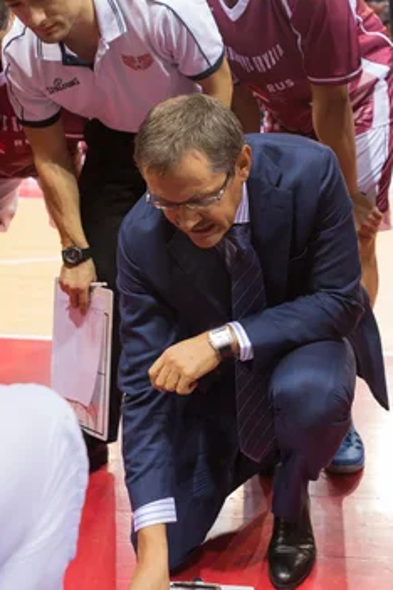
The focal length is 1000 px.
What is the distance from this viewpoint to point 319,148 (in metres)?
2.19

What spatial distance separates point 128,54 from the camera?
255cm

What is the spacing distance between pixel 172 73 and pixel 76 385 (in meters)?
0.87

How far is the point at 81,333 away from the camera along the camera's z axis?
268 centimetres

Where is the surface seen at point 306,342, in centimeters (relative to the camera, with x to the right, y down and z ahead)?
(24, 10, 217)

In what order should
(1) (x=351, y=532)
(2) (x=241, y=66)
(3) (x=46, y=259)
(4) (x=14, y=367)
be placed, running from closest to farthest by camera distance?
(1) (x=351, y=532)
(2) (x=241, y=66)
(4) (x=14, y=367)
(3) (x=46, y=259)

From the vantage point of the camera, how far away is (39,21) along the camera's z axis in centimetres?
239

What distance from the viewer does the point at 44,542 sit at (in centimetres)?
104

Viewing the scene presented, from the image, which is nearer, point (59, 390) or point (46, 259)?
point (59, 390)

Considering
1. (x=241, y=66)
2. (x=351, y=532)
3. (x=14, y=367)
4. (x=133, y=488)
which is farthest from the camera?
(x=14, y=367)

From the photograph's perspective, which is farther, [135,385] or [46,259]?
[46,259]

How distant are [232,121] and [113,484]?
125 cm

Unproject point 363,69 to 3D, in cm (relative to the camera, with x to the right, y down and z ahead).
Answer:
(55, -74, 328)

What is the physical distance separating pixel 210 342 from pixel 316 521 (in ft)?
2.39

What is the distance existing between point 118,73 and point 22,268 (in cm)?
335

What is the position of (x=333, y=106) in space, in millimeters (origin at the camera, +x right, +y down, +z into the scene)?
(389, -535, 2842)

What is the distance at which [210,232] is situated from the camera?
1.98 m

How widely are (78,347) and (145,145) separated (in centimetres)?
92

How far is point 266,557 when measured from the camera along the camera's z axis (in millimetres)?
2362

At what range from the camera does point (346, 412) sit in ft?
7.11

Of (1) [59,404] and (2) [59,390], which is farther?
(2) [59,390]

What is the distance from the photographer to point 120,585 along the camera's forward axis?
2250 mm

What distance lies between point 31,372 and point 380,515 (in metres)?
1.63
